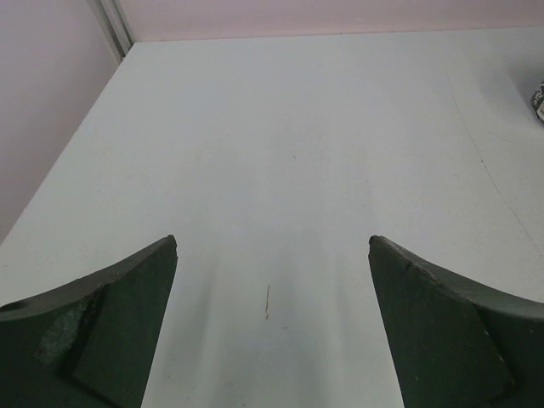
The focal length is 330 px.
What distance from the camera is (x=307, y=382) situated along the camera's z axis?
204 millimetres

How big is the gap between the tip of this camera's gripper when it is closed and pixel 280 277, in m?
0.104

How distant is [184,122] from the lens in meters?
0.366

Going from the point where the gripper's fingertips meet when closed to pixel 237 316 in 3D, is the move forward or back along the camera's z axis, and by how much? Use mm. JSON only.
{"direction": "forward", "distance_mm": 82}

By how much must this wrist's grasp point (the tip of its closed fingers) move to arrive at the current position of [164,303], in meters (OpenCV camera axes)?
(-0.044, 0.022, -0.012)

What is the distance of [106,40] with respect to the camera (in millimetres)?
488

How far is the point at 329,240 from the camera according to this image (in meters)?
0.264

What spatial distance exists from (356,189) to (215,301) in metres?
0.151

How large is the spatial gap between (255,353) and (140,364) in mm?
116

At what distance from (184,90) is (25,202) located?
21.7 centimetres

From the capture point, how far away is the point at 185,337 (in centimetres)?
22.5

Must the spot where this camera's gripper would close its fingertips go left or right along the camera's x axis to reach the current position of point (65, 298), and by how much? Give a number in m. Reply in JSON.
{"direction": "left", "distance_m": 0.051}

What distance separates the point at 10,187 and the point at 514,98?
540 millimetres

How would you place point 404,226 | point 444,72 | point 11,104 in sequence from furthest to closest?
point 444,72, point 11,104, point 404,226

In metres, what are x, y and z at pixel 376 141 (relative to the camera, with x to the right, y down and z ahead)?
(0.101, -0.064, 0.327)

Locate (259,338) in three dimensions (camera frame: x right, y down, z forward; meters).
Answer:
(-0.010, 0.088, 0.222)

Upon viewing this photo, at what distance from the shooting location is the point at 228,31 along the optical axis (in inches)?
19.24

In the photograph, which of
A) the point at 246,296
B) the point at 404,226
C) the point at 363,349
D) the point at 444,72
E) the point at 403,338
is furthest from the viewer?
the point at 444,72

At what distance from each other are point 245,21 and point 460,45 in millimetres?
292

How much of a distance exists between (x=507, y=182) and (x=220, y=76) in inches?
13.17

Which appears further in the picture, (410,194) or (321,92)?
(321,92)

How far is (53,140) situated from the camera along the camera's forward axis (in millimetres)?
398

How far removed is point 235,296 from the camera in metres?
0.241

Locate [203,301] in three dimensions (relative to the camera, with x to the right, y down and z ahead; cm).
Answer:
(-5.2, 6.9, 24.0)

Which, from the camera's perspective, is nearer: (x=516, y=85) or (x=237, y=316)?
(x=237, y=316)

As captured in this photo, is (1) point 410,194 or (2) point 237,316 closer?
(2) point 237,316

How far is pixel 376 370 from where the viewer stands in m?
0.205
